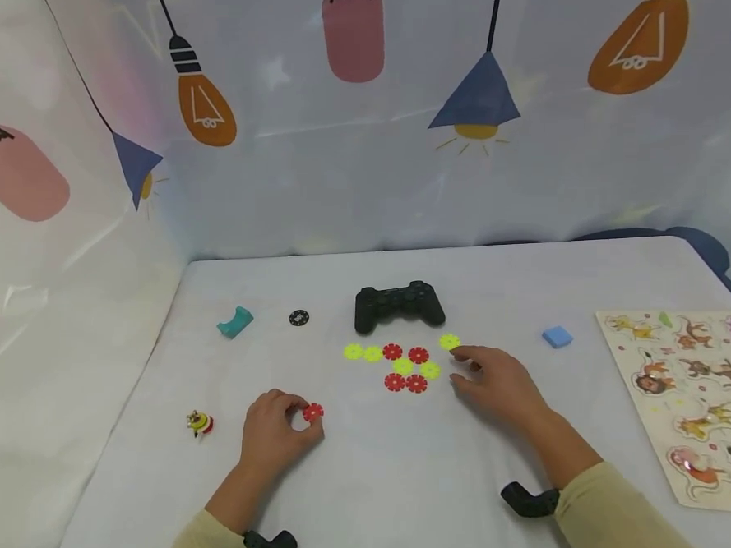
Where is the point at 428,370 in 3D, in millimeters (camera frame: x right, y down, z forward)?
(98, 172, 616)

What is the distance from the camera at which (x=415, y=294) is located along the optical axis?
0.655m

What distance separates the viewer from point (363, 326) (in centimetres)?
66.6

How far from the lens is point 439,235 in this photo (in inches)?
31.81

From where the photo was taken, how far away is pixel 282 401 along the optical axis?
0.537 m

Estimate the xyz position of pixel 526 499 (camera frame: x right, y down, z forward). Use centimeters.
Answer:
(17.8, 28.3, 44.6)

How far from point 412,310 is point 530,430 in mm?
258

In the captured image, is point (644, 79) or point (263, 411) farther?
point (644, 79)

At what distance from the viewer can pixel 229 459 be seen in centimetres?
53.0

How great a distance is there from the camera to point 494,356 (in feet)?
1.742

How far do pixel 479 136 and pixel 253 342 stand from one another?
21.13 inches

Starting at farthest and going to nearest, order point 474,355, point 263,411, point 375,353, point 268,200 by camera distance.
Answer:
point 268,200, point 375,353, point 474,355, point 263,411

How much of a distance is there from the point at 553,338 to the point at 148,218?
2.299 ft

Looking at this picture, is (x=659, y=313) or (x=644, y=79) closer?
(x=644, y=79)

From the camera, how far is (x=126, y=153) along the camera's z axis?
54.9cm

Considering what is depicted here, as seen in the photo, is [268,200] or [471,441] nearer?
[471,441]

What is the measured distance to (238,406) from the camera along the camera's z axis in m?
0.583

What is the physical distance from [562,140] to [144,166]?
2.247ft

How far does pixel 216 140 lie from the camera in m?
0.604

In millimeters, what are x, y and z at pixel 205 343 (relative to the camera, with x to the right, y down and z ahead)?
(-296, 145, 668)

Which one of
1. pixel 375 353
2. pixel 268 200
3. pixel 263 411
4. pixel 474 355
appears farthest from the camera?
pixel 268 200

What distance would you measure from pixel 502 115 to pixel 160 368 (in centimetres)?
72.4

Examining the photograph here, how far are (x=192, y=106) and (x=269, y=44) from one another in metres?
0.165
